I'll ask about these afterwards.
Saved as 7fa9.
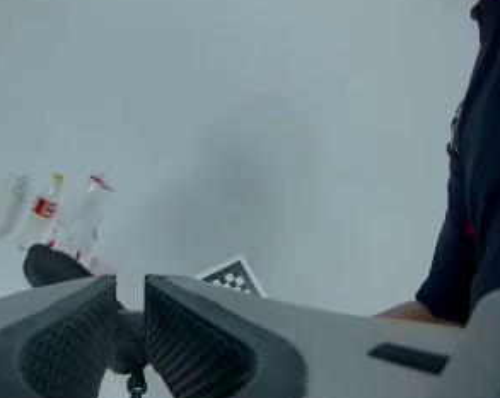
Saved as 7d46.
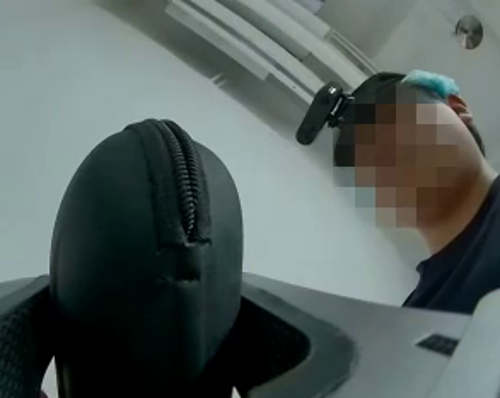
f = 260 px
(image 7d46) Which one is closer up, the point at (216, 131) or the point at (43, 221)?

The point at (43, 221).

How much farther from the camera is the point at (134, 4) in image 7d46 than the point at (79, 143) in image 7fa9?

44.2 in.

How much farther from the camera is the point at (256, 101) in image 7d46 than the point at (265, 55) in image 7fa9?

43.2 in.

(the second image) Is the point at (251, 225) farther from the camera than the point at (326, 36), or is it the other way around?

The point at (326, 36).

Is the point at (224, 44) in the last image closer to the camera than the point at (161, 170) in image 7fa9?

Nope.

